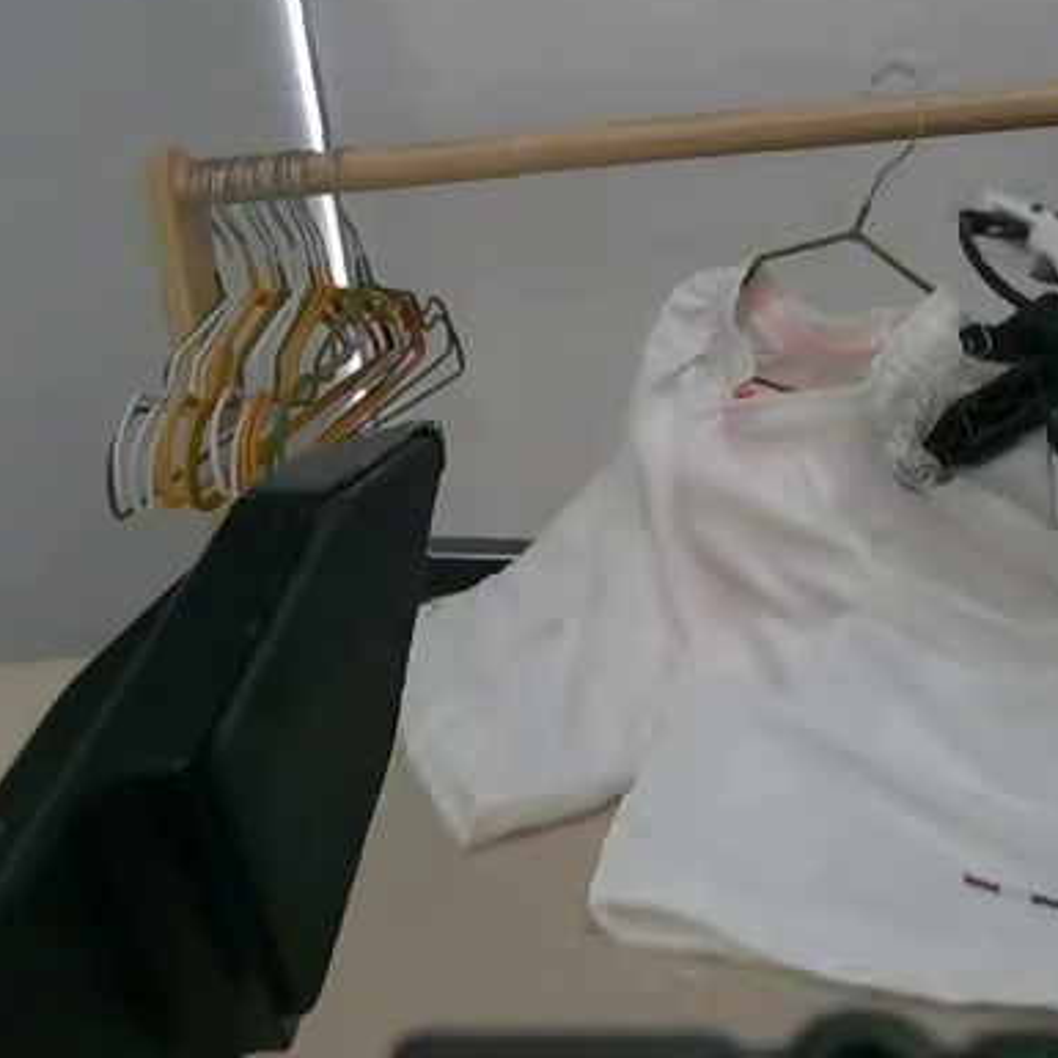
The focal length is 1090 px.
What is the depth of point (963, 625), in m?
0.517
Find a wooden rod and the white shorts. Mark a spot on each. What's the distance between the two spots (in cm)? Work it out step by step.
Wooden rod: pixel (644, 149), depth: about 69.6 cm
White shorts: pixel (834, 649), depth: about 52.3 cm
Difference in the image plane: about 29.9 cm
Depth difference = 69.6 - 52.3 = 17.3 cm
Straight-line distance = sqrt(difference in the image plane^2 + depth difference^2) = sqrt(29.9^2 + 17.3^2) = 34.5 cm
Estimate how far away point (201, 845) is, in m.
0.062
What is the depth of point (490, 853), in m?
0.478
